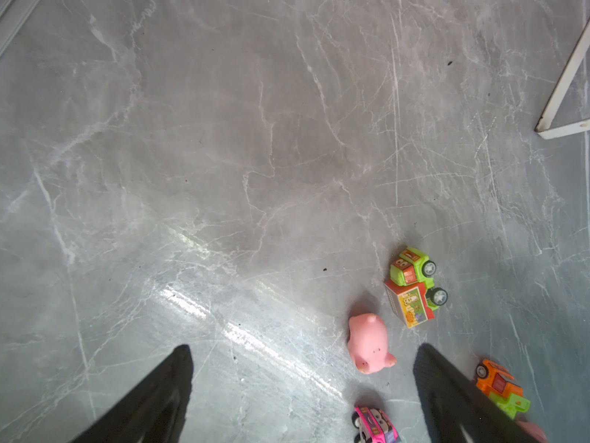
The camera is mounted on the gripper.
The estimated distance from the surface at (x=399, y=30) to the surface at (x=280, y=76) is 10.7cm.
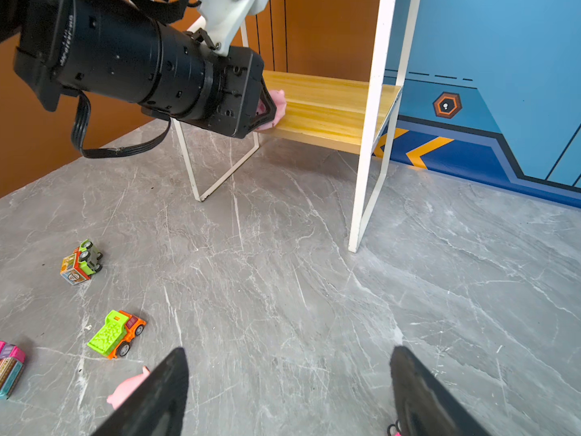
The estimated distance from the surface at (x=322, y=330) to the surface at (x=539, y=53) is 48.7cm.
